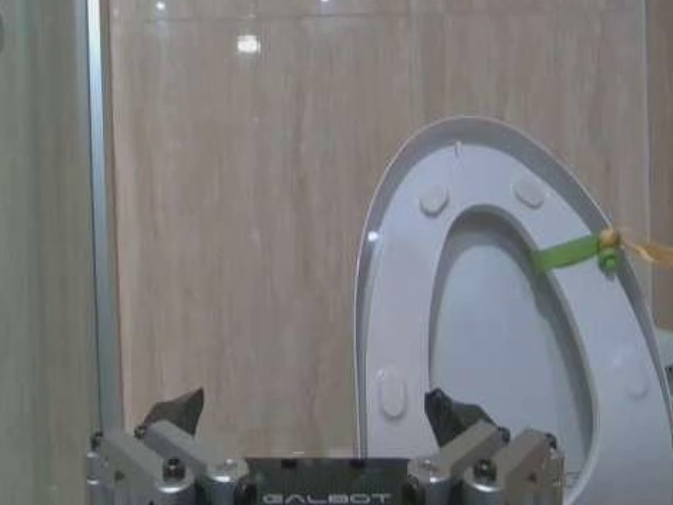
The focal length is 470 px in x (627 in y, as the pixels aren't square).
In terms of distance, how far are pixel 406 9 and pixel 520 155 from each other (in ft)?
1.349

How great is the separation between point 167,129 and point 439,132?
0.542 metres

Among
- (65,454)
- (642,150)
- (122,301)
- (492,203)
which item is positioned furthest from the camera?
(642,150)

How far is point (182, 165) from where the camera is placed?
90.3cm

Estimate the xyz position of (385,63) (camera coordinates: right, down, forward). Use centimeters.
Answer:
(9.5, -28.2, 94.4)

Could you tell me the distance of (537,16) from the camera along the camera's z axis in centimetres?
98.6

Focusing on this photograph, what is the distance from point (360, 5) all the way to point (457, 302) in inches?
21.06

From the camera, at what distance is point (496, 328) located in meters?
0.651

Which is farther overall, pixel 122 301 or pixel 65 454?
pixel 122 301

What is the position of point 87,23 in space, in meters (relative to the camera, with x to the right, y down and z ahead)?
(-0.466, -0.321, 0.835)

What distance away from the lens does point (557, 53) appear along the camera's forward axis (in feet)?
3.228

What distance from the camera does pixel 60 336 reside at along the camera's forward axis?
0.783 m

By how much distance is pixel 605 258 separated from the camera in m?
0.621

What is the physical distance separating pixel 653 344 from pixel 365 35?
63.4cm

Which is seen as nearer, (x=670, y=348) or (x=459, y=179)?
(x=459, y=179)

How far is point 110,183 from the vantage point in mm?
868

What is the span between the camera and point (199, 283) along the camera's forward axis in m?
0.895

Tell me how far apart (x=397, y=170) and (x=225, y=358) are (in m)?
0.460

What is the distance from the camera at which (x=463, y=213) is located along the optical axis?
63.4 centimetres

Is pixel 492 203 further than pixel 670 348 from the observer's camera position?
No

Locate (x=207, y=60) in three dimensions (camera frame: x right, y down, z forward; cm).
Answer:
(-26.1, -29.0, 92.3)

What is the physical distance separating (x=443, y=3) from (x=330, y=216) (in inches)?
15.87

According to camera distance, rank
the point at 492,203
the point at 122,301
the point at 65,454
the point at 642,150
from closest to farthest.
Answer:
the point at 492,203, the point at 65,454, the point at 122,301, the point at 642,150
